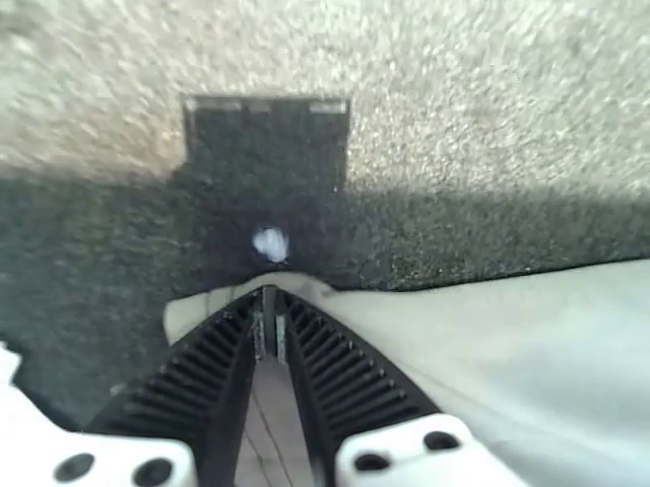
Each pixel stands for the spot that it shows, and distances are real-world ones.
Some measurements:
Question: how far away is the spot at pixel x=263, y=293 from the spot at pixel x=267, y=24
No need to be exact. Reply in plain English.
Answer: The spot at pixel x=267, y=24 and the spot at pixel x=263, y=293 sit about 66 mm from each other.

Question: camera to the spot at pixel x=303, y=345 distance pls
No need to be exact. Reply in plain English.
Answer: Looking through the camera, the spot at pixel x=303, y=345 is about 108 mm away.

Question: Which one is more distant from the lens: the spot at pixel x=267, y=24 or the spot at pixel x=331, y=471? Reply in plain English.
Answer: As for the spot at pixel x=267, y=24 and the spot at pixel x=331, y=471, the farther away is the spot at pixel x=267, y=24.

Question: distance the spot at pixel x=303, y=345 and the spot at pixel x=331, y=471
No need to be exact. Reply in plain English.
Answer: From the spot at pixel x=303, y=345 to the spot at pixel x=331, y=471 it is 34 mm.

Question: depth of the spot at pixel x=263, y=293
No need to be exact. Reply in plain English.
Answer: The z-distance from the camera to the spot at pixel x=263, y=293 is 123 mm.

